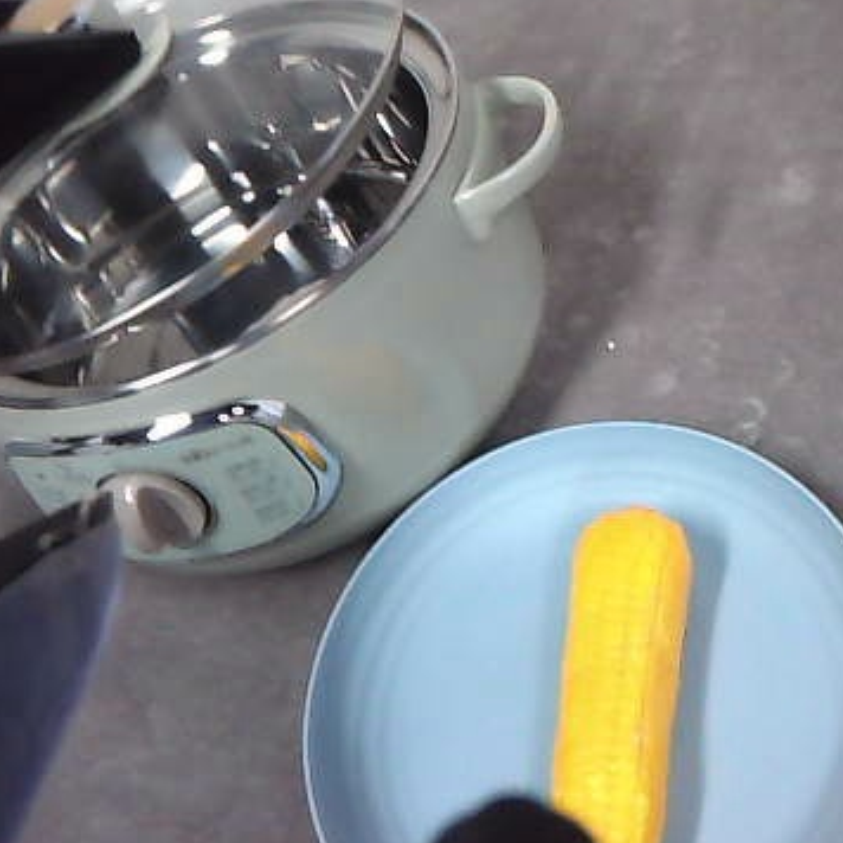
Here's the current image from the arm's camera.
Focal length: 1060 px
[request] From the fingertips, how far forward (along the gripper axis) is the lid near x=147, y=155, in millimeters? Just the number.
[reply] 385
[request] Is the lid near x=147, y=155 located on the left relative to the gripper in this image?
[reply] Yes
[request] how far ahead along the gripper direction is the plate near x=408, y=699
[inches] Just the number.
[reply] 7.7
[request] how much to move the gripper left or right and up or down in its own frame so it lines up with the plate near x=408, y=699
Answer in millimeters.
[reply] left 32 / down 198
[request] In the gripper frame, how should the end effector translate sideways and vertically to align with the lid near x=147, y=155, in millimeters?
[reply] left 165 / down 40
